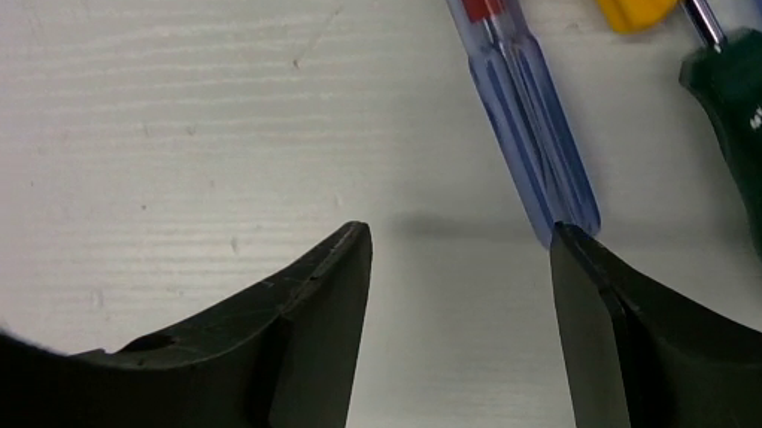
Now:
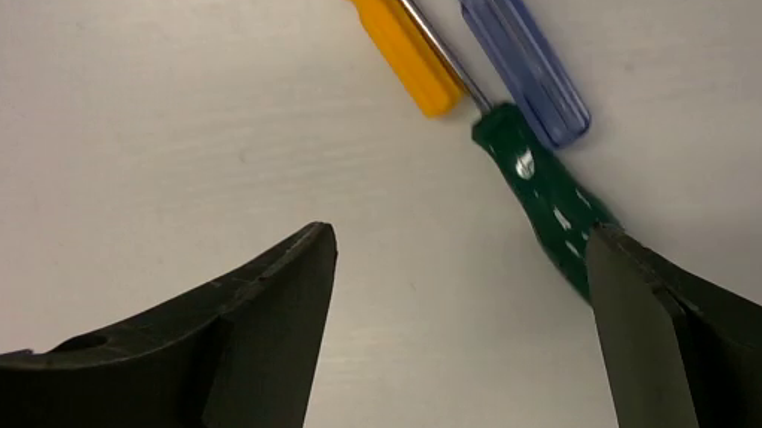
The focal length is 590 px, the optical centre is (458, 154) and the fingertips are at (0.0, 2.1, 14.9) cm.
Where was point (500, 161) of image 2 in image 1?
[720, 123]
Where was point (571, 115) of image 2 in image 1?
out of view
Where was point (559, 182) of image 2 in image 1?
out of view
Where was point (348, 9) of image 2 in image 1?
out of view
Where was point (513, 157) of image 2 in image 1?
[744, 117]
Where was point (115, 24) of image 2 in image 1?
out of view
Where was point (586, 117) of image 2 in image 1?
out of view
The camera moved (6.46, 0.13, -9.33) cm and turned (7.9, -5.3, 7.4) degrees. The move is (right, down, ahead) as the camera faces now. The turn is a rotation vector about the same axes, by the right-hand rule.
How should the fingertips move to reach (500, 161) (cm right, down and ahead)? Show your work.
Same point in image 1: (720, 123)
Lens distortion: small
Corrected for the turn = (720, 123) rotated by (-7.9, 5.3, -7.4) degrees = (786, 166)
Shift in x = 786 - 500 = 286 px
Pixels from centre = 786 - 458 = 328 px
Depth = (focal length * move right - pixels from centre * move ahead) / shift = (590 * 6.46 - 328 * (-9.33)) / 286 = (3811.4 - (-3060.24)) / 286 = 6871.64 / 286 = 24.0 cm
Right of the camera = (x - centre x) * depth / focal length = (500 - 458) * 24.0 / 590 = 1.7 cm
Down from the camera = (y - centre y) * depth / focal length = (161 - 154) * 24.0 / 590 = 0.3 cm
From the fingertips = (right, down, depth) - fingertips = (1.7, 0.3, 24.0) - (0.0, 2.1, 14.9) = (1.7, -1.8, 9.1) cm
Between the fingers? no
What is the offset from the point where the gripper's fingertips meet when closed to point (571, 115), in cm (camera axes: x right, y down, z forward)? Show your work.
Same point in image 1: out of view, so can't triangulate
Depth by eye ~ 22.6 cm
Right of the camera = (x - centre x) * depth / focal length = (571 - 458) * 22.6 / 590 = 4.3 cm
Down from the camera = (y - centre y) * depth / focal length = (115 - 154) * 22.6 / 590 = -1.5 cm
From the fingertips = (right, down, depth) - fingertips = (4.3, -1.5, 22.6) - (0.0, 2.1, 14.9) = (4.3, -3.6, 7.7) cm
Between the fingers? no
